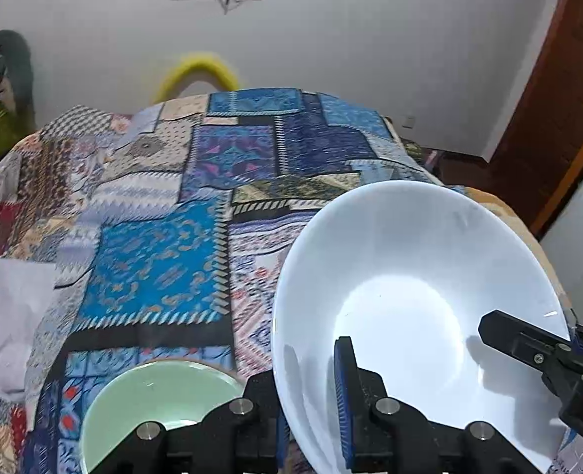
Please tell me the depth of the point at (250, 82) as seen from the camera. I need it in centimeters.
139.9 centimeters
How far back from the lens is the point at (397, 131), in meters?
1.810 meters
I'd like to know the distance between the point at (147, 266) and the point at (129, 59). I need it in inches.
52.5 inches
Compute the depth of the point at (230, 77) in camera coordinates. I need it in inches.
52.9 inches
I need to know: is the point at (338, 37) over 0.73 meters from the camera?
yes
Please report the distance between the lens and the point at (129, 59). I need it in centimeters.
112.6 centimeters
